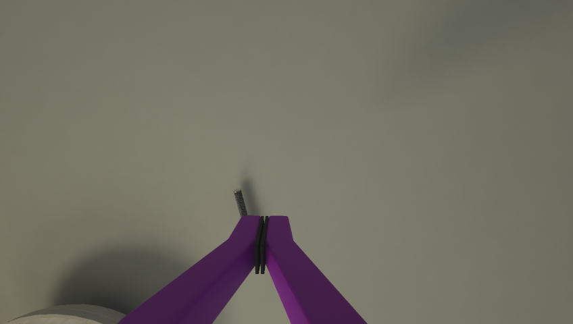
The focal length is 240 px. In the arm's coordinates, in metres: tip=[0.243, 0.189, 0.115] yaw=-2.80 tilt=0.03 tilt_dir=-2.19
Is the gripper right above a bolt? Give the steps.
Bolt: at (240, 202)
Going straight down, the gripper lands at: (272, 175)
Error right in the image ≈ -0.023 m
Error up in the image ≈ -0.018 m
Image right, in the arm's axes = (cos(yaw), sin(yaw)) = (cos(-2.80), sin(-2.80)) = (-0.942, -0.335)
Image up, in the arm's axes = (-sin(yaw), cos(yaw)) = (0.335, -0.942)
Move = error right · image right + error up · image up = -0.023 · (-0.942, -0.335) + (-0.018) · (0.335, -0.942) = (0.016, 0.025) m
New position = tip + move = (0.243, 0.189) + (0.016, 0.025) = (0.259, 0.214) m
Distance to move = √(0.016² + 0.025²) = 0.030 m
Lined up (within 0.02 m)? 0.030 ≥ 0.02, so no
